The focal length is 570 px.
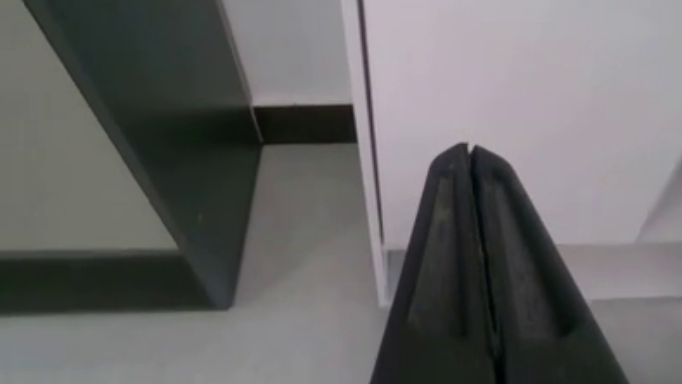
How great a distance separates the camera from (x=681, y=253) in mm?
594

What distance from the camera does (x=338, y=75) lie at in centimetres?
72.1

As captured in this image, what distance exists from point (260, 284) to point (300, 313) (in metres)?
0.063

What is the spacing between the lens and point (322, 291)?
66.5 cm

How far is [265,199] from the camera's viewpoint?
2.485 ft

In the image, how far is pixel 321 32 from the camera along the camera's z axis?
0.673 m

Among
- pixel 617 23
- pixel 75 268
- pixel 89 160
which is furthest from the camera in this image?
pixel 75 268

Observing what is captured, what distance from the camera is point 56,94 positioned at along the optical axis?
41.3 cm

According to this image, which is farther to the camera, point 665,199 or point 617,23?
point 665,199

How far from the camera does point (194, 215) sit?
575mm

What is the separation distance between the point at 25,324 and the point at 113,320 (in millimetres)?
97

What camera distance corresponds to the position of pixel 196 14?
1.920 ft

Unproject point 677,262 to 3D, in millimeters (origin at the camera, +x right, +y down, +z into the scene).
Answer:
(380, 79, 593)

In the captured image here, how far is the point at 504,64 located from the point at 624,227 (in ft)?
0.747

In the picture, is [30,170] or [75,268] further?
[75,268]

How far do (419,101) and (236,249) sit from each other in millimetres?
358

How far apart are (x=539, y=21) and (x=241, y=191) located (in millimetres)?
460

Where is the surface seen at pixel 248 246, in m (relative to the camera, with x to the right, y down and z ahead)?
(-0.109, 0.066, 0.717)

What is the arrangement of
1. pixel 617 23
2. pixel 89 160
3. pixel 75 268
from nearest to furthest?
pixel 617 23 < pixel 89 160 < pixel 75 268

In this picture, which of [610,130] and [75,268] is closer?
[610,130]

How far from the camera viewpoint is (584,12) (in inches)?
12.85

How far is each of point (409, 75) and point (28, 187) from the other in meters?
0.324

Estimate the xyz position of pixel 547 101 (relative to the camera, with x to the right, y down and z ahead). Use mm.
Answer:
(146, -65, 384)
